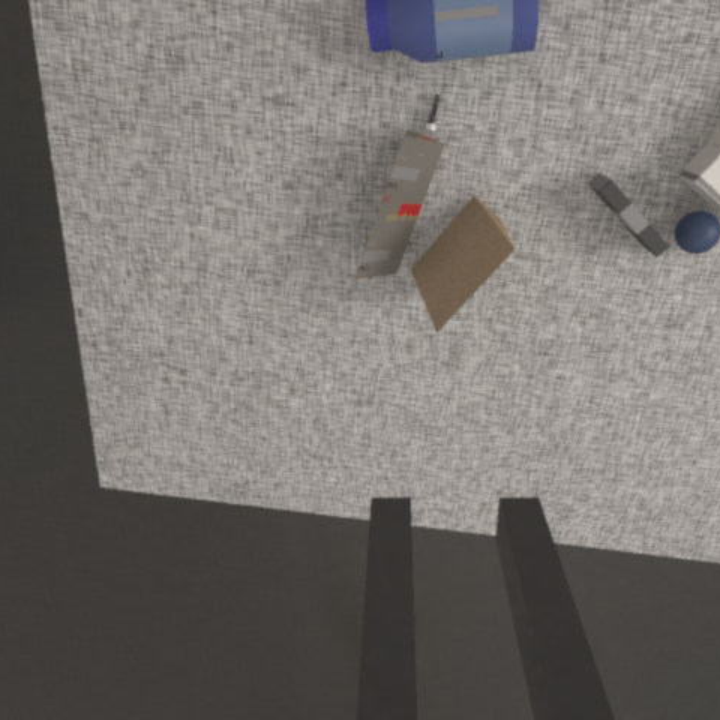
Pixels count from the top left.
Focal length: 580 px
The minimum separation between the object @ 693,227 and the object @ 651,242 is 1.1 cm.
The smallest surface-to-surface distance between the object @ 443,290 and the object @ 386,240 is 0.9 cm.
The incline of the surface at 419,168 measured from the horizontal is 59 degrees.
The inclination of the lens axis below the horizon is 63 degrees.
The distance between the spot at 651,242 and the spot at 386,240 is 18.7 cm.
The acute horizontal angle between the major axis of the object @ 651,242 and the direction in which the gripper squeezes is 44 degrees.
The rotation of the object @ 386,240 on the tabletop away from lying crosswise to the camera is 72 degrees.
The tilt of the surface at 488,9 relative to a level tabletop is 1 degree.
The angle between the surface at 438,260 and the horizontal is 72 degrees.
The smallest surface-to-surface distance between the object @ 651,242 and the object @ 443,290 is 6.6 cm.
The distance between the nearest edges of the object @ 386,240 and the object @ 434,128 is 0.5 cm.
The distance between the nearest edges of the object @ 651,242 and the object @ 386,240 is 10.8 cm.
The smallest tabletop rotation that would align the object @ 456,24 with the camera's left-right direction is 7 degrees.
